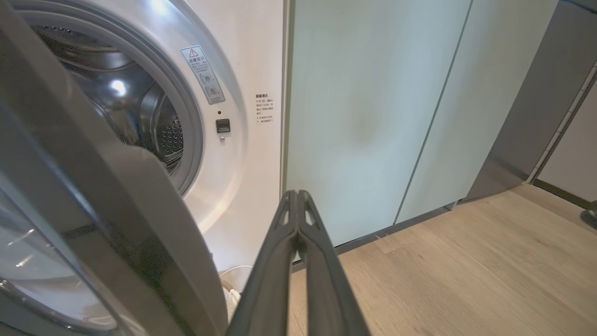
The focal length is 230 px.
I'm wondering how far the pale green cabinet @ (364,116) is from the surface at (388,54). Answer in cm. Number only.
12.1
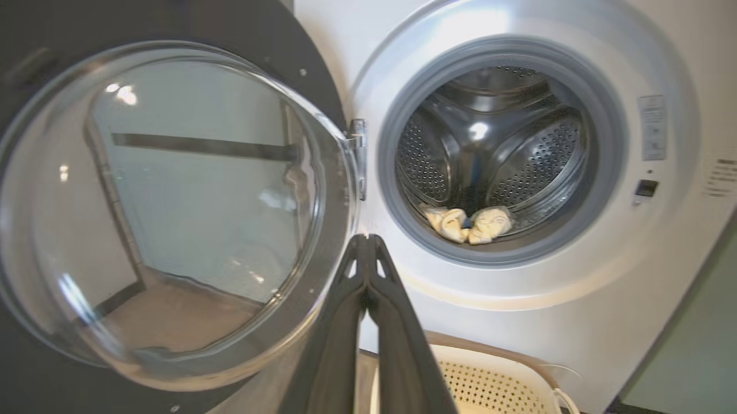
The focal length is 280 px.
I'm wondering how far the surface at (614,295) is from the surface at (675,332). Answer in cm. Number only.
11.6
